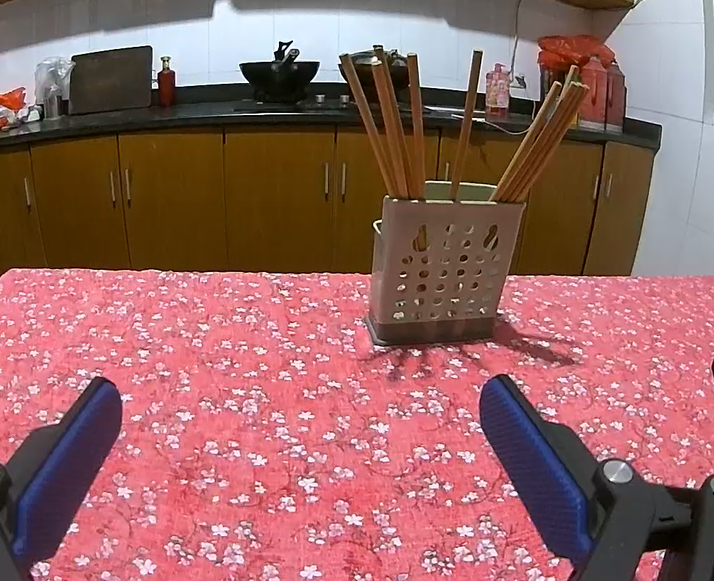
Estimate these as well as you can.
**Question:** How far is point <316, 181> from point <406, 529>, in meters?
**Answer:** around 1.342 m

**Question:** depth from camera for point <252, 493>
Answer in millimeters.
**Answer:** around 247 mm

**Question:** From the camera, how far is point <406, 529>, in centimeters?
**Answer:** around 23.3 cm

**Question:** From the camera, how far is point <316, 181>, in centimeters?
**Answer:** around 146.1 cm

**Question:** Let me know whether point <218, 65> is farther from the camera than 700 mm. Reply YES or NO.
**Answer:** YES

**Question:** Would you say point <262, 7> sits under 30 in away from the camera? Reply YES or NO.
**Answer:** NO

